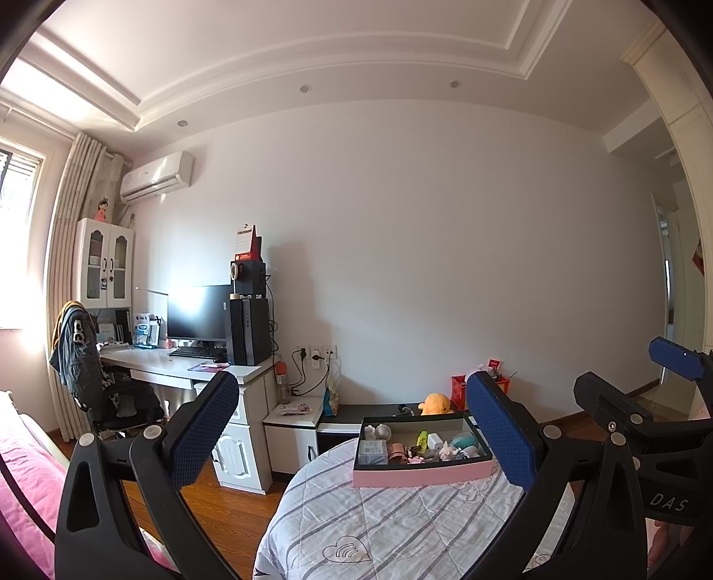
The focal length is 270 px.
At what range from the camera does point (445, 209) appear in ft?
5.460

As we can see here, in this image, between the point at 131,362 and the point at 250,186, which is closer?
the point at 131,362

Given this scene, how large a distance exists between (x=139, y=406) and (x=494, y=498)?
6.204 ft

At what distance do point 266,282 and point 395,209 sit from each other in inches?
36.78

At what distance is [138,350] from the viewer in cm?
163.5

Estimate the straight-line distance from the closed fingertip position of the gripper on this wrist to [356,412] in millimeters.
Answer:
1541

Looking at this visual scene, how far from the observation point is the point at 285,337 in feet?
5.580

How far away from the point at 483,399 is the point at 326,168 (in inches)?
74.31

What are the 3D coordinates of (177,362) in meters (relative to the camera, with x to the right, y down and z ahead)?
(-1.028, 0.412, 1.361)

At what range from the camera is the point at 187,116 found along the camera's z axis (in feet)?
5.230

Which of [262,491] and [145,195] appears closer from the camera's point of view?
[262,491]

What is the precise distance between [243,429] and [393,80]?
2338 mm

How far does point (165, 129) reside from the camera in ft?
5.458

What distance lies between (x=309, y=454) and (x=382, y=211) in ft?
4.956

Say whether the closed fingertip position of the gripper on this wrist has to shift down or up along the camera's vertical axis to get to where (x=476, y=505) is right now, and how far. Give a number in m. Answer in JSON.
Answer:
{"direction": "down", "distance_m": 0.334}

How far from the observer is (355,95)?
5.503 feet

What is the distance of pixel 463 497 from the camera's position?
0.366 meters

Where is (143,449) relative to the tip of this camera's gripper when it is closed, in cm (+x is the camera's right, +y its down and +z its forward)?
(-6.4, 1.3, -7.4)

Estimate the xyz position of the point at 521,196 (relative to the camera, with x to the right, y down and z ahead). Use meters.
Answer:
(1.244, -0.707, 1.621)

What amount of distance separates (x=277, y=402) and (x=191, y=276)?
3.615 feet

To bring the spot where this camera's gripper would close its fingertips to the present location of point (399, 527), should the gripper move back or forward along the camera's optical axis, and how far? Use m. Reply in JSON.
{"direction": "forward", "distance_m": 0.184}

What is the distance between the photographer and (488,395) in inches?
3.70

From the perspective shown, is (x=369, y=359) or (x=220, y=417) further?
(x=369, y=359)

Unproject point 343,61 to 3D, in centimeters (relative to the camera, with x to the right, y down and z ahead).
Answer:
(-4.5, -151.4, 131.6)

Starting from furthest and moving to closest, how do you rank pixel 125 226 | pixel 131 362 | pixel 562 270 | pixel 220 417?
pixel 125 226 > pixel 562 270 > pixel 131 362 > pixel 220 417

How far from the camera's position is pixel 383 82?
1.511 metres

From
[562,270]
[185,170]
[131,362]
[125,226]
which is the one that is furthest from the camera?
[125,226]
